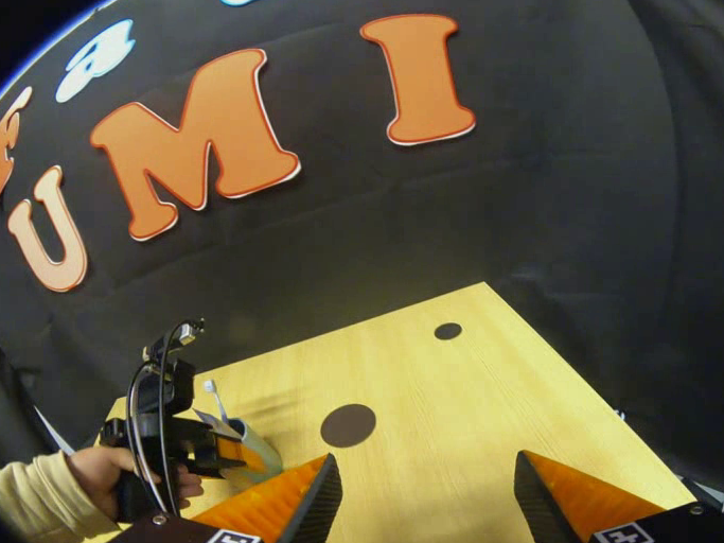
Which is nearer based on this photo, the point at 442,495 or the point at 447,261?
the point at 442,495

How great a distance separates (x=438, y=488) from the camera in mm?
238

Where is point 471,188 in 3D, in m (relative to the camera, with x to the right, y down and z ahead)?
(0.167, -0.160, 0.483)

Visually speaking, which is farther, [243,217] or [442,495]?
[243,217]

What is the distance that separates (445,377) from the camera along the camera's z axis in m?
0.38

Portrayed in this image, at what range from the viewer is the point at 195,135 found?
372 millimetres

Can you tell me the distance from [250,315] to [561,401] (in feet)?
1.72

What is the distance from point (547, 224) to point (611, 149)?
0.22 meters

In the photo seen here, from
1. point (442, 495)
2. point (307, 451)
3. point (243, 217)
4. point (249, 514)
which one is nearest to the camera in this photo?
point (249, 514)

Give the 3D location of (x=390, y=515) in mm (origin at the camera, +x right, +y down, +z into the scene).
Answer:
(15, 264, 222)

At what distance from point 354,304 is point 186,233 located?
342 millimetres

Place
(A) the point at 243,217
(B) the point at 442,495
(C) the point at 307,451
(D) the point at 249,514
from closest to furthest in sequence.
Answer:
(D) the point at 249,514 < (B) the point at 442,495 < (C) the point at 307,451 < (A) the point at 243,217

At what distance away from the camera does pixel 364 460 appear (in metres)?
0.30

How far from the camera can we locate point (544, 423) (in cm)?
26.2

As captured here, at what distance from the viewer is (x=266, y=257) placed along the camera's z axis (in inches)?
20.43

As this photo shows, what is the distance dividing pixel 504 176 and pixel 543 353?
32.6cm

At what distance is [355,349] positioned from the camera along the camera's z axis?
513 millimetres

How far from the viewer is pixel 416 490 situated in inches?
9.59

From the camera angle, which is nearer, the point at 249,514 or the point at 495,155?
the point at 249,514

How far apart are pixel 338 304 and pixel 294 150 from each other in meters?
0.32

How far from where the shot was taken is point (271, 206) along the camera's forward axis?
0.47 metres

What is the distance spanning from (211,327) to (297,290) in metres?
0.20

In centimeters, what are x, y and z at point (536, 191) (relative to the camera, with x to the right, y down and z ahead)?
(29.3, -17.6, 48.7)
